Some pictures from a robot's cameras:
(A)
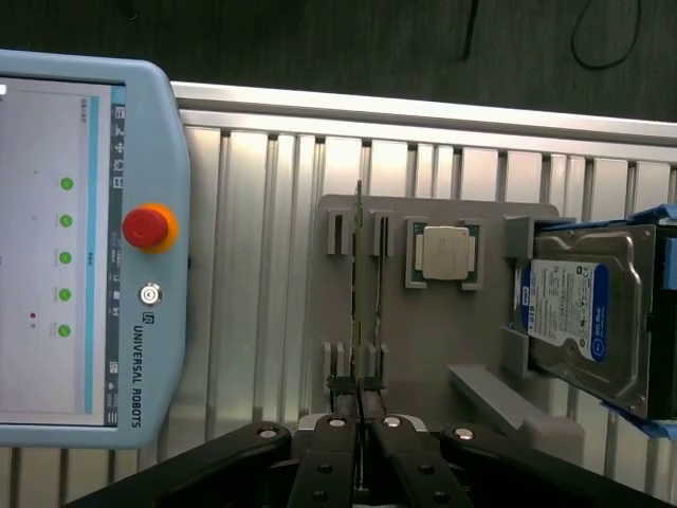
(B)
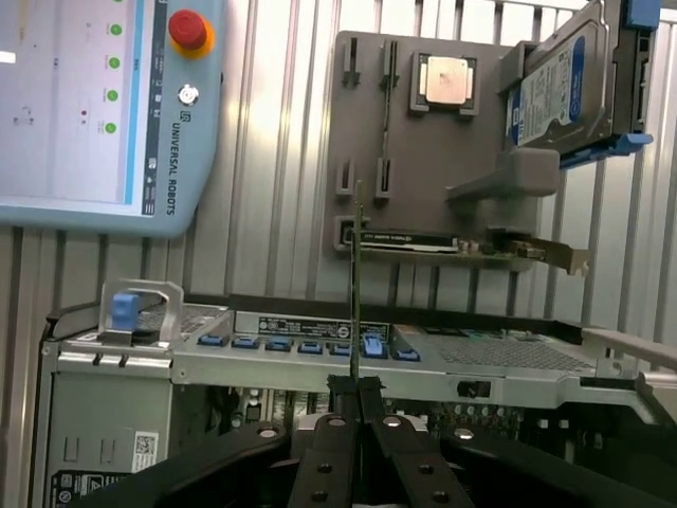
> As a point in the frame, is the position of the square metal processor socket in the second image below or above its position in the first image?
above
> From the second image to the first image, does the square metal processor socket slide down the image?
yes
